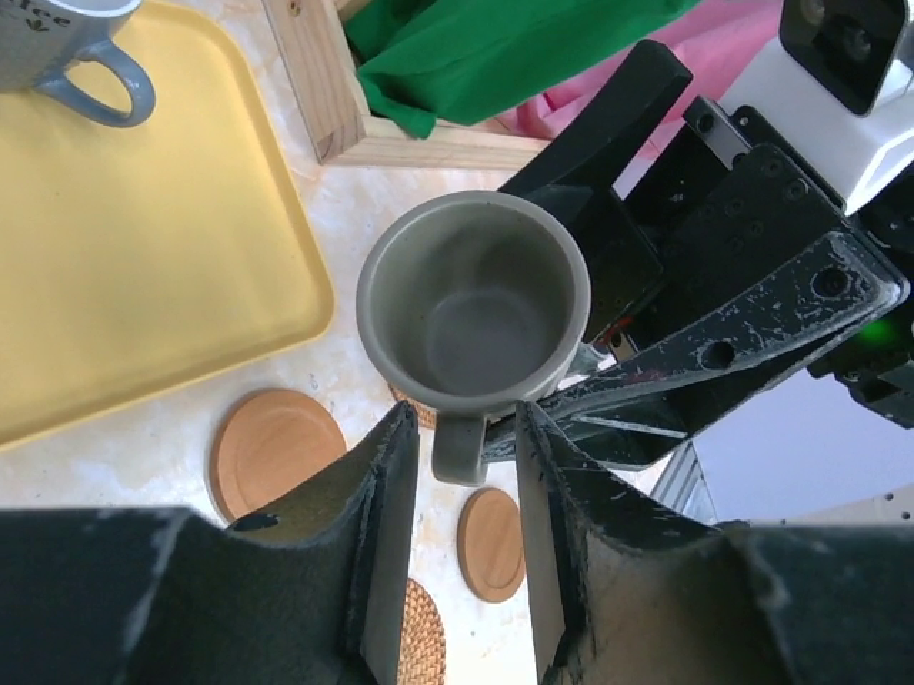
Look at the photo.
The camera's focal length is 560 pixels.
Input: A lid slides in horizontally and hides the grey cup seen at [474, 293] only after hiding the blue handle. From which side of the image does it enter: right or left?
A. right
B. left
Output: B
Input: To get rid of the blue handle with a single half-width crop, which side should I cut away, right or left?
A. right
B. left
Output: B
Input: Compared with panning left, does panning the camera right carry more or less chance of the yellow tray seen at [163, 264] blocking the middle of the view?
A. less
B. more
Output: A
